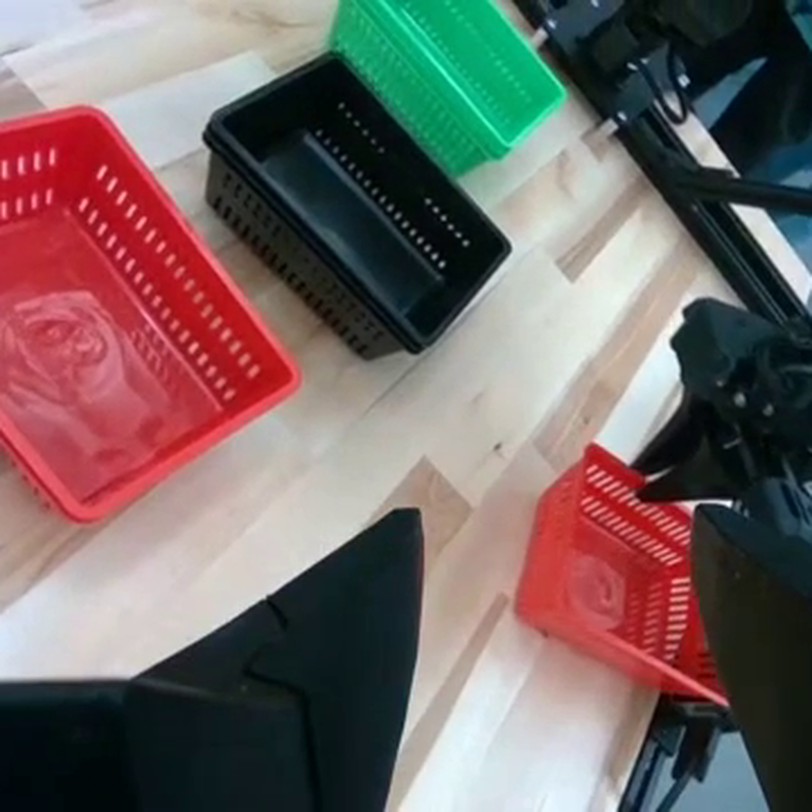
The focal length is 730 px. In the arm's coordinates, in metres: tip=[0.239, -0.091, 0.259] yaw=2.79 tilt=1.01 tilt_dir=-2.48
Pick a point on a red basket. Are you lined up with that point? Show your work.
Red basket: pixel (19, 240)
Where the gripper would land if it went straight down: (93, 683)
Offset right in the image ≈ -0.074 m
Offset up in the image ≈ 0.190 m
Image right, in the arm's axes = (cos(yaw), sin(yaw)) = (cos(2.79), sin(2.79)) = (-0.939, 0.344)
Image up, in the arm's axes = (-sin(yaw), cos(yaw)) = (-0.344, -0.939)
Move = offset right · image right + offset up · image up = -0.074 · (-0.939, 0.344) + 0.190 · (-0.344, -0.939) = (0.004, -0.204) m
Goal = tip + move = (0.239, -0.091) + (0.004, -0.204) = (0.243, -0.295) m
Length of the move = √(0.004² + (-0.204)²) = 0.204 m
Lined up (within 0.02 m)? 0.204 ≥ 0.02, so no
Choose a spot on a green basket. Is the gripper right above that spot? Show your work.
Green basket: pixel (449, 89)
Where the gripper would land if it went straight down: (93, 683)
Offset right in the image ≈ 0.117 m
Offset up in the image ≈ 0.367 m
Image right, in the arm's axes = (cos(yaw), sin(yaw)) = (cos(2.79), sin(2.79)) = (-0.939, 0.344)
Image up, in the arm's axes = (-sin(yaw), cos(yaw)) = (-0.344, -0.939)
Move = offset right · image right + offset up · image up = 0.117 · (-0.939, 0.344) + 0.367 · (-0.344, -0.939) = (-0.236, -0.304) m
Goal = tip + move = (0.239, -0.091) + (-0.236, -0.304) = (0.003, -0.395) m
Length of the move = √((-0.236)² + (-0.304)²) = 0.385 m
Lined up (within 0.02 m)? 0.385 ≥ 0.02, so no
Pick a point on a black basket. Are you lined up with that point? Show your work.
Black basket: pixel (330, 190)
Where the gripper would land if it went straight down: (93, 683)
Offset right in the image ≈ 0.072 m
Offset up in the image ≈ 0.298 m
Image right, in the arm's axes = (cos(yaw), sin(yaw)) = (cos(2.79), sin(2.79)) = (-0.939, 0.344)
Image up, in the arm's axes = (-sin(yaw), cos(yaw)) = (-0.344, -0.939)
Move = offset right · image right + offset up · image up = 0.072 · (-0.939, 0.344) + 0.298 · (-0.344, -0.939) = (-0.170, -0.255) m
Goal = tip + move = (0.239, -0.091) + (-0.170, -0.255) = (0.069, -0.346) m
Length of the move = √((-0.170)² + (-0.255)²) = 0.306 m
Lined up (within 0.02 m)? 0.306 ≥ 0.02, so no
